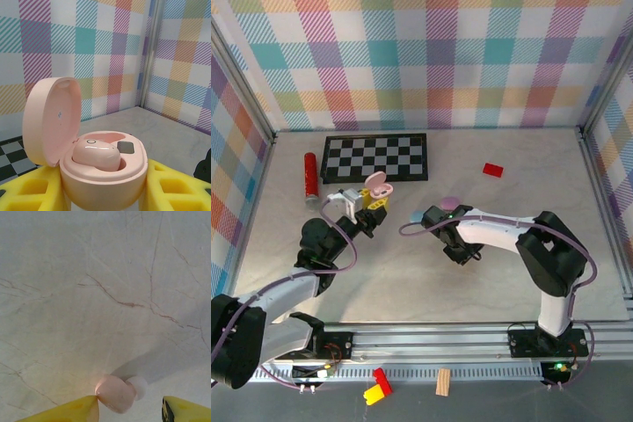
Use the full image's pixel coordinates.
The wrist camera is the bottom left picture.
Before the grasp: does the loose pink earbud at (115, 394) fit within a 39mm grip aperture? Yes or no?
yes

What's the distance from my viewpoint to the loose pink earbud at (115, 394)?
around 94mm

